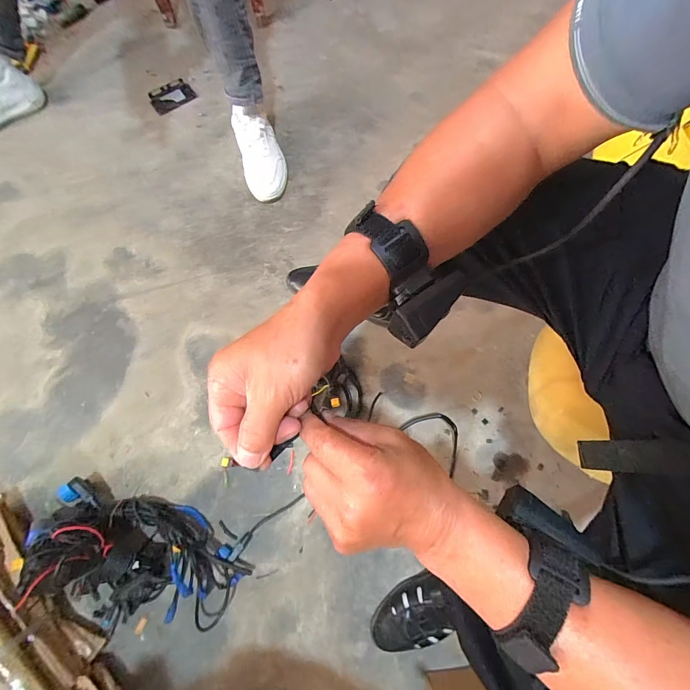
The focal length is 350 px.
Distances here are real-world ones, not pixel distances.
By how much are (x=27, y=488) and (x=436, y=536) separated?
834mm

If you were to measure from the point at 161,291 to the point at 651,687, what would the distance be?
89.1 cm

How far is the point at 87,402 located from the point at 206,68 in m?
0.91

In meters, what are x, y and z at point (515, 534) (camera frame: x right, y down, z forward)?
(0.118, 0.131, 0.239)

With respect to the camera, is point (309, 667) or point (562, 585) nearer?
point (562, 585)

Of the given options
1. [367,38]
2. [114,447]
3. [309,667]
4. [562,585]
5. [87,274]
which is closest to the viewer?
[562,585]

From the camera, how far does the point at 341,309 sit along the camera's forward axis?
25.1cm

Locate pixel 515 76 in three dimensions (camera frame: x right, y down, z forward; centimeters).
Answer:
(11.7, -18.4, 23.8)

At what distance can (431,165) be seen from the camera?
0.833ft

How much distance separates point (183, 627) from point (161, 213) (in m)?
0.88

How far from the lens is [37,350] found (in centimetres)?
75.4

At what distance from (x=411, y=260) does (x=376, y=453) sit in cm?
13.9

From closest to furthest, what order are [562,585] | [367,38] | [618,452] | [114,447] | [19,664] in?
[562,585], [618,452], [19,664], [114,447], [367,38]

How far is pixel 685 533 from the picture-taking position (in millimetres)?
297

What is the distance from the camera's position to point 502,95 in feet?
0.79

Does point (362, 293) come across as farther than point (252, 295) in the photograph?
No

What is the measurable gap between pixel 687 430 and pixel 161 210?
1.01 meters

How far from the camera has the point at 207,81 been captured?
37.17 inches

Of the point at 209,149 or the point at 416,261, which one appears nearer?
the point at 416,261

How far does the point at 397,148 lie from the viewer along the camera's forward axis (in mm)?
900

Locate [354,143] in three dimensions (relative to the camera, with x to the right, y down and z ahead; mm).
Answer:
(25, -523, 901)

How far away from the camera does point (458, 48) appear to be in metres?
1.04

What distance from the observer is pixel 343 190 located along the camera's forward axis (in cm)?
86.5
